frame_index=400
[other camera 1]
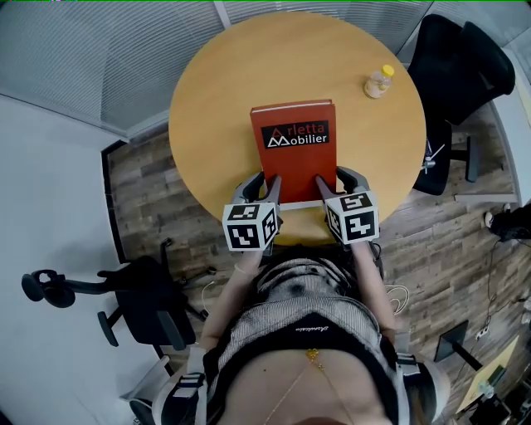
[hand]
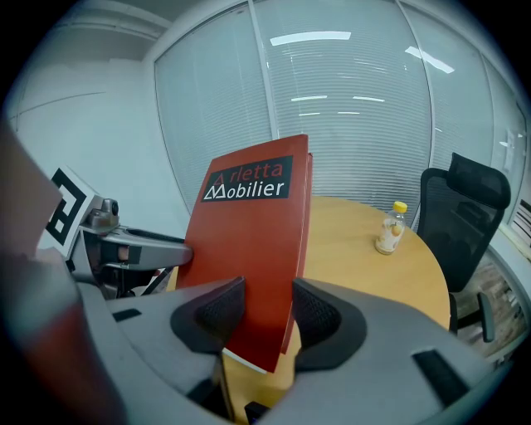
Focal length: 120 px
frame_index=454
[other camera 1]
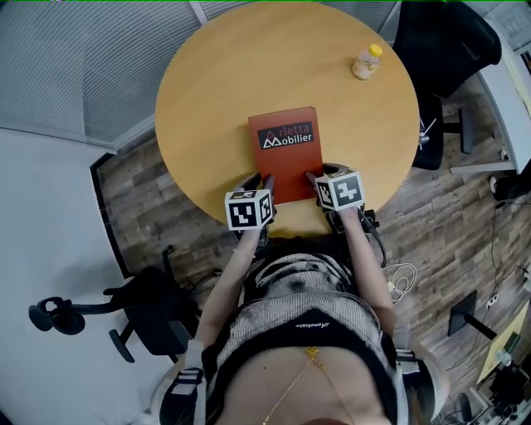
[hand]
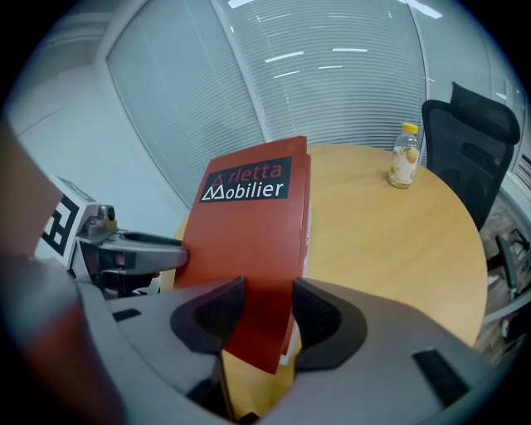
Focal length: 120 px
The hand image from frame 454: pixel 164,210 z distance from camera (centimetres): 109
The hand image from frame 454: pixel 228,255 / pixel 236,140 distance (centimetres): 86
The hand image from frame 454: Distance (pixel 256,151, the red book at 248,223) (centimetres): 9
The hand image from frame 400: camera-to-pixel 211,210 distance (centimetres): 14
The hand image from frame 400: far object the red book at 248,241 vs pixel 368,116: pixel 368,116
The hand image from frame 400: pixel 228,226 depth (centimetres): 13
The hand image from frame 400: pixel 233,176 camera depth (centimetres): 15
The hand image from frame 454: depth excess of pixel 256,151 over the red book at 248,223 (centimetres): 2
